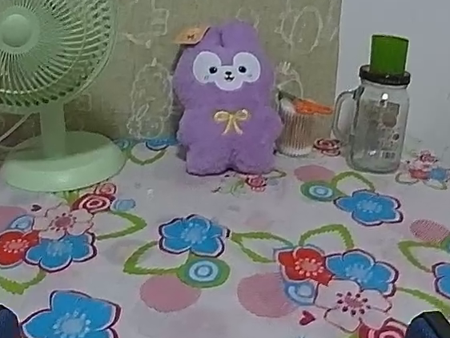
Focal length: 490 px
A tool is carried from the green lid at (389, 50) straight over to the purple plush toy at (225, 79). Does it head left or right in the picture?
left
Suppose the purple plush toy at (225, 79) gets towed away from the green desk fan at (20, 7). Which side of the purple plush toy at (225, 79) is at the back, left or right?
left
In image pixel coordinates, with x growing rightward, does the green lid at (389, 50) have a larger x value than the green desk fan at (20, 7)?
yes
